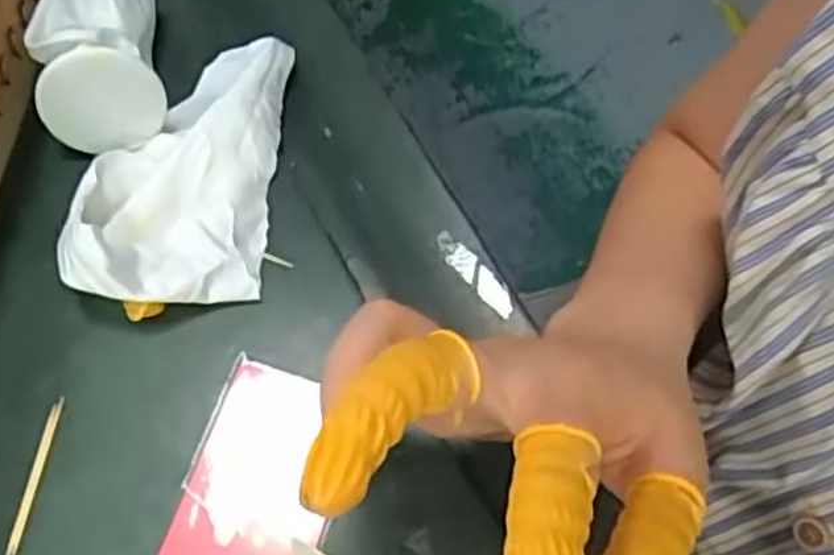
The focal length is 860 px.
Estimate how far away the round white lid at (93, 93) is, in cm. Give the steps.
Edges: (34, 101), (167, 101)
Real size ≈ 5.7 cm
Size in the image = 167 − 34 = 133 px
Depth = focal length × real size ÷ size in the image = 860 × 5.7 ÷ 133 = 36.9 cm
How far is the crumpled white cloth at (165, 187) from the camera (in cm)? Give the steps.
Edges: (225, 51), (225, 304)
Real size ≈ 10.7 cm
Size in the image = 304 − 51 = 253 px
Depth = focal length × real size ÷ size in the image = 860 × 10.7 ÷ 253 = 36.4 cm
